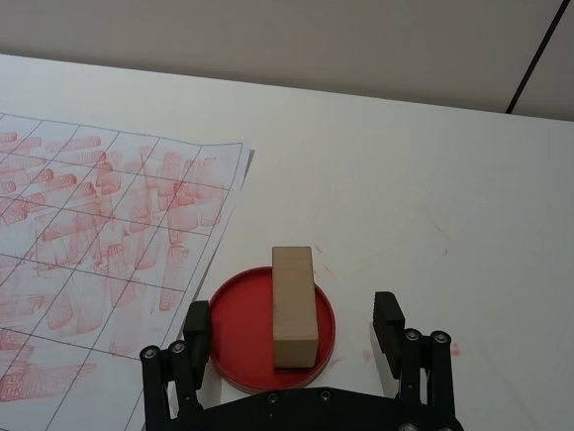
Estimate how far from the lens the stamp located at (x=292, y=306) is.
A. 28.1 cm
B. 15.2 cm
B.

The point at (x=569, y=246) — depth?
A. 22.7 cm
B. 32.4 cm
A.

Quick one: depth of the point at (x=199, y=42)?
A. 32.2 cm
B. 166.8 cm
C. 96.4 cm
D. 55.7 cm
A.

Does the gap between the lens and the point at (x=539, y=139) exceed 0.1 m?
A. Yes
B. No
A.

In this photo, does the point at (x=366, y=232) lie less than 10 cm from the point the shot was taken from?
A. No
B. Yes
A.

